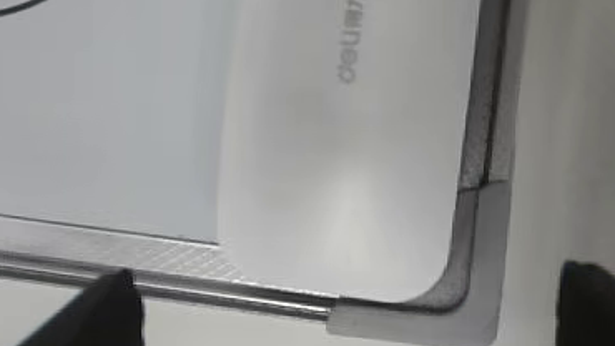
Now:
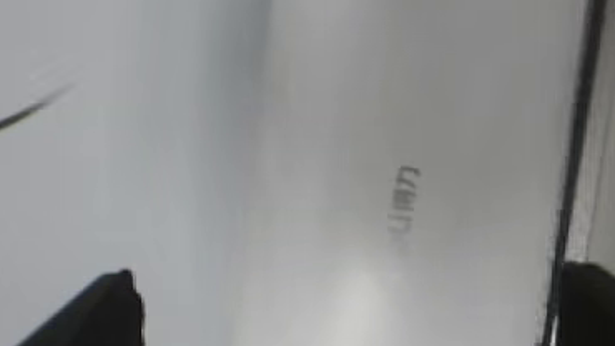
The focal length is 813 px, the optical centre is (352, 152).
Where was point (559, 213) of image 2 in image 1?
[491, 57]
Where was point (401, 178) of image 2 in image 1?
[351, 1]
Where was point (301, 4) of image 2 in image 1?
out of view
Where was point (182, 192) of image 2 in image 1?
[181, 52]
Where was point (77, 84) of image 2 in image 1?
out of view
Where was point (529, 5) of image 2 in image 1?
out of view
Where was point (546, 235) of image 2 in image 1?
[469, 47]
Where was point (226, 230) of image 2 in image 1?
[218, 84]
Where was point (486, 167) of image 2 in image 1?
out of view
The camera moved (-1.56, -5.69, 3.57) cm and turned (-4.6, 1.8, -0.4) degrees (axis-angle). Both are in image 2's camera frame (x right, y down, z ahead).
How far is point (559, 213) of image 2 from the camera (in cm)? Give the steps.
In image 1: (491, 57)
Lens distortion: small
With the camera's turn undone = (491, 57) rotated by (4.6, -1.8, 0.4) degrees = (467, -8)
Disparity in y = -8 - 213 = -221 px
Pixels from centre = -8 - 152 = -160 px
Depth = (focal length * move down - pixels from centre * move ahead) / disparity = (813 * (-5.69) - (-160) * 3.57) / (-221) = (-4625.97 - (-571.2)) / (-221) = -4054.77 / (-221) = 18.3 cm
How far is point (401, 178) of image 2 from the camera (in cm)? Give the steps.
In image 1: (351, 1)
Lens distortion: small
With the camera's turn undone = (351, 1) rotated by (4.6, -1.8, 0.4) degrees = (326, -68)
Disparity in y = -68 - 178 = -246 px
Pixels from centre = -68 - 152 = -220 px
Depth = (focal length * move down - pixels from centre * move ahead) / disparity = (813 * (-5.69) - (-220) * 3.57) / (-246) = (-4625.97 - (-785.4)) / (-246) = -3840.57 / (-246) = 15.6 cm
